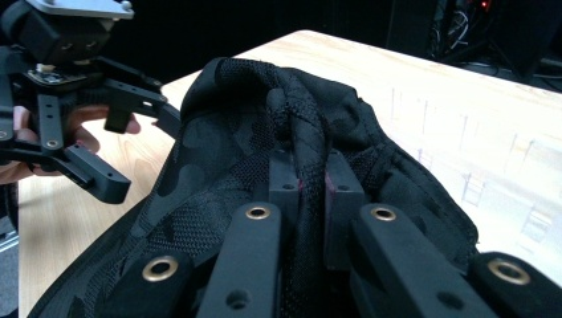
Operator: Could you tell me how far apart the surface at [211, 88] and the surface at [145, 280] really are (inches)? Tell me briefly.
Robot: Approximately 3.2 inches.
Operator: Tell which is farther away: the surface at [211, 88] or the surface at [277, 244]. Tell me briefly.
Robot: That would be the surface at [211, 88].
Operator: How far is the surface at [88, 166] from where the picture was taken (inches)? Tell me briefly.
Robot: I'd say 6.9 inches.
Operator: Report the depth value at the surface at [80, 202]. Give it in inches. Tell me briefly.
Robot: The surface at [80, 202] sits about 13.2 inches away.
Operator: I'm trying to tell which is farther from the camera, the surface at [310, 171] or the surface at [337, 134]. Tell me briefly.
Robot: The farther one is the surface at [337, 134].
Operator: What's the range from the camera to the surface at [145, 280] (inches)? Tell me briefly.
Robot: Maybe 2.1 inches.
